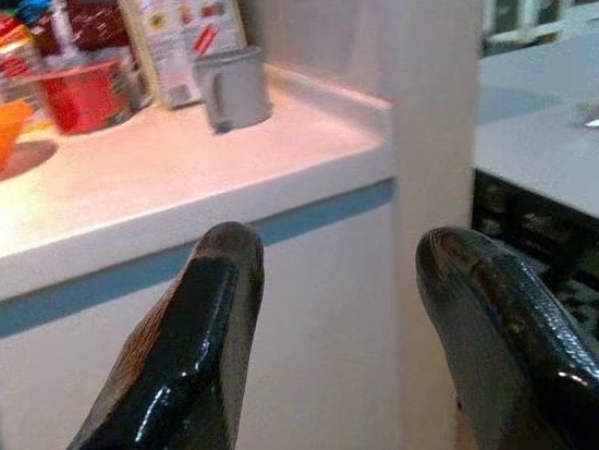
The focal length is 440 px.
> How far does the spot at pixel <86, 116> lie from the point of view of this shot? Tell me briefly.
About 22.9 inches.
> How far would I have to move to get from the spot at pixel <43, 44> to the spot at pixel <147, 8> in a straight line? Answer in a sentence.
I get 7.1 inches.
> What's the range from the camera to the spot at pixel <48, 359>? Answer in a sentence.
Its depth is about 14.6 inches.
